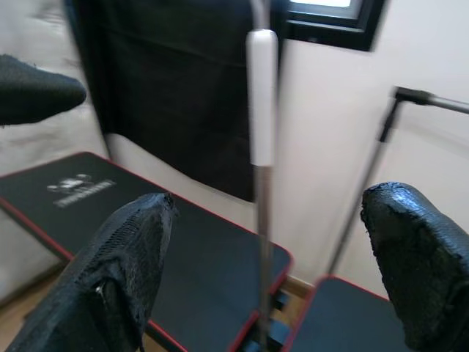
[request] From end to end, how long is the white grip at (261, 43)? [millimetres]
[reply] ~125 mm
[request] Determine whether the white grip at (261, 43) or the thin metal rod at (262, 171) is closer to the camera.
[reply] the white grip
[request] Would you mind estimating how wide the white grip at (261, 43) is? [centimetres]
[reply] ~2.5 cm
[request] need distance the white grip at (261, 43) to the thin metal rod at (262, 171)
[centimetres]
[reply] ~12.1 cm
